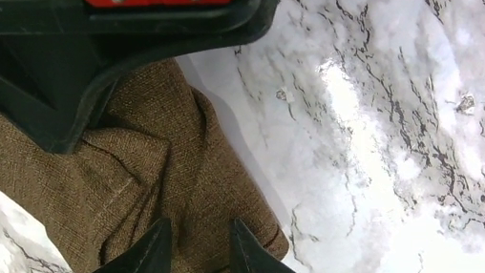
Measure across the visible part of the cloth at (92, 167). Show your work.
True size ≈ 8.8 cm
Edge pixels: (45, 226), (176, 64)
Apparent size = √((176 − 45)² + (226 − 64)²) = 208 px
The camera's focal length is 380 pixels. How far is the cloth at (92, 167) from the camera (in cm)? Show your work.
Distance from the camera = focal length × true size / apparent size = 380 × 8.8 / 208 = 16.1 cm
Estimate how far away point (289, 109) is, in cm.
15.1
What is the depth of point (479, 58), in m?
0.136
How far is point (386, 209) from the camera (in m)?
0.161
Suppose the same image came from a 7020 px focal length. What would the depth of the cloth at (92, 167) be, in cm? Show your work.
Distance from the camera = focal length × true size / apparent size = 7020 × 8.8 / 208 = 297.0 cm
